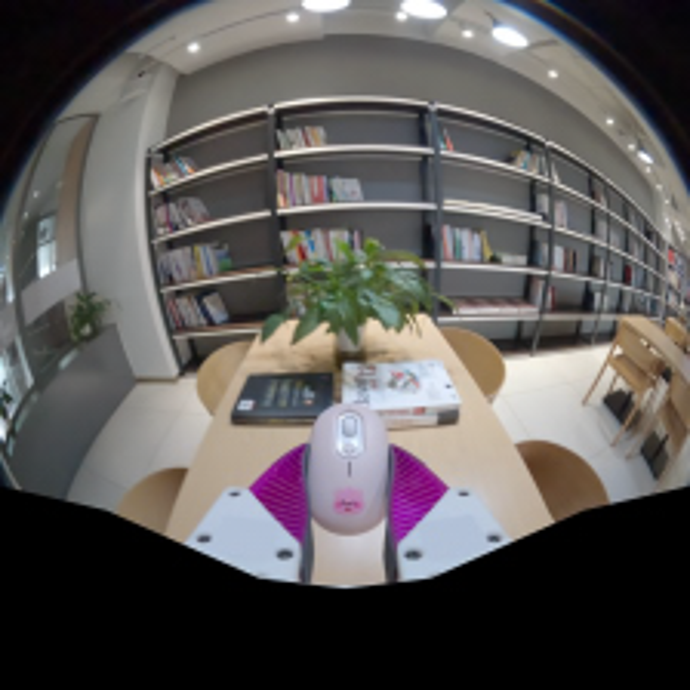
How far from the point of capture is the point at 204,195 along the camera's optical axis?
5.735 ft

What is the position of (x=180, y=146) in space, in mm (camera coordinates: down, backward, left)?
(-1727, -1479, 1443)

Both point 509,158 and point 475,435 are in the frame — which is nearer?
point 475,435

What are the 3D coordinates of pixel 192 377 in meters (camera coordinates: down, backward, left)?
(0.307, -2.206, 1.422)

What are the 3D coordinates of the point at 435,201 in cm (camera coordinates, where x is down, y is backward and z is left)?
(-96.3, -156.7, -61.0)

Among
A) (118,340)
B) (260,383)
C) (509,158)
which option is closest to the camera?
(260,383)

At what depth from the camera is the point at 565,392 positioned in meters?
1.657

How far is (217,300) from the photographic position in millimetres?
2074

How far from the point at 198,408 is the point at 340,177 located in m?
2.070

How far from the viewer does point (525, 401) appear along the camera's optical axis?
1.655 meters

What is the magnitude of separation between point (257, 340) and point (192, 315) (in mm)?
1443

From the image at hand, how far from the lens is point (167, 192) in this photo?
1.663 meters

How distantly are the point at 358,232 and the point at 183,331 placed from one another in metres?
1.683

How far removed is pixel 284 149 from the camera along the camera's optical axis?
1.507 m

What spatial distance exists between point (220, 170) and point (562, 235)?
3.092 meters

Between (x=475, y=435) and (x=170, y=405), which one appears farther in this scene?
(x=170, y=405)

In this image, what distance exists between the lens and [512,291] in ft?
7.291

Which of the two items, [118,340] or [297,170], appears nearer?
[297,170]

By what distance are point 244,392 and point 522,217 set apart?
2.206 meters

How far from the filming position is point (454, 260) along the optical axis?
1891 mm

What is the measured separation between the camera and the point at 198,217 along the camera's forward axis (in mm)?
1667

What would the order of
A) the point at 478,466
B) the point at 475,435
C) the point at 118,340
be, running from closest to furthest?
the point at 478,466
the point at 475,435
the point at 118,340

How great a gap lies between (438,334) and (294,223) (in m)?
1.497
